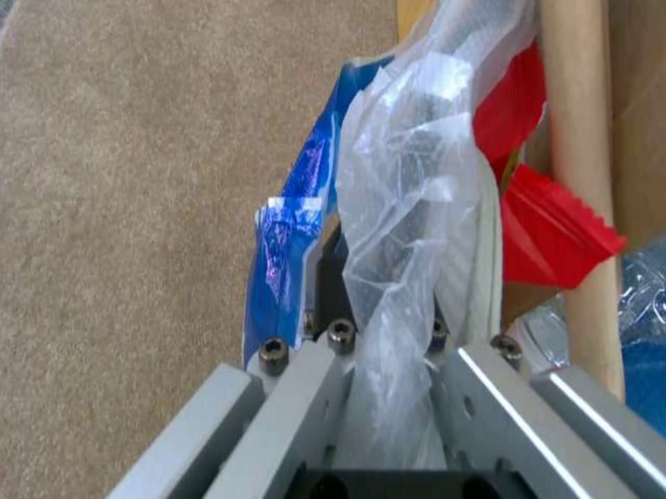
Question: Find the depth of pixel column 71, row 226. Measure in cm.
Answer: 37.2

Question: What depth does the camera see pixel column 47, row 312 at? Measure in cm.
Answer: 34.1

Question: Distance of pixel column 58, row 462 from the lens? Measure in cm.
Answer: 30.5

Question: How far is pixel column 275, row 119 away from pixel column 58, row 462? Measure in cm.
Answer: 37.2

